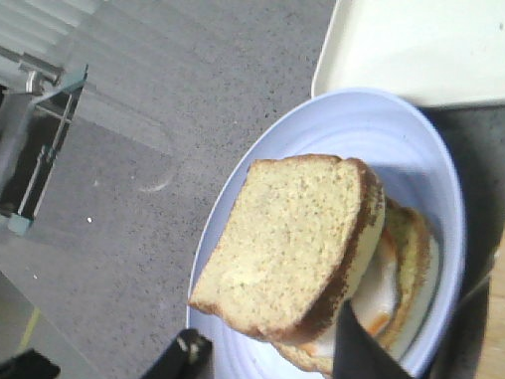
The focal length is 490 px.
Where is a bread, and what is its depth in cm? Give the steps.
Position in the image: (290, 256)
Edges: (252, 336), (336, 156)
Size in pixels = √((336 - 252)² + (336 - 156)²) = 199 px
Physical size ≈ 10.4 cm
Distance from the camera = focal length × physical size / size in pixels = 490 × 10.4 / 199 = 25.6 cm
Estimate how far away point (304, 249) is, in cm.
24.5
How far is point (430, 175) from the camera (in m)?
0.265
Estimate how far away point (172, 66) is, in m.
0.625
